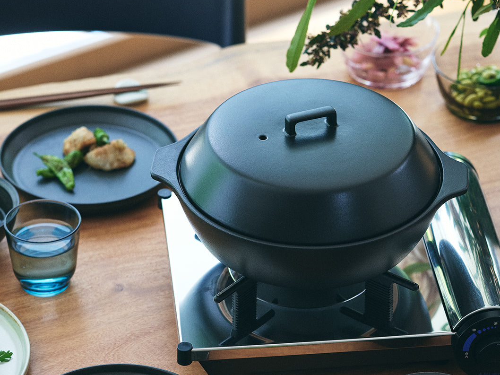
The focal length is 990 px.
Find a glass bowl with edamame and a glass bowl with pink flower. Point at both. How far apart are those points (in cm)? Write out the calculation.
Glass bowl with edamame: at (482, 83), depth ≈ 128.0 cm
Glass bowl with pink flower: at (393, 55), depth ≈ 134.8 cm
Offset across the image ≈ 11.9 cm
Depth offset = 134.8 − 128.0 = 6.8 cm
Distance = √(offset across the image² + depth offset²) = √(11.9² + 6.8²) = 13.7 cm
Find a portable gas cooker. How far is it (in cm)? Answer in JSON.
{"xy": [355, 310], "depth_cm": 95.4}
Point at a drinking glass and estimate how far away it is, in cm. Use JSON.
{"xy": [43, 245], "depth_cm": 100.7}
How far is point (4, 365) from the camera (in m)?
0.948
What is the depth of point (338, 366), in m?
0.954
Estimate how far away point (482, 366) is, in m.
0.931
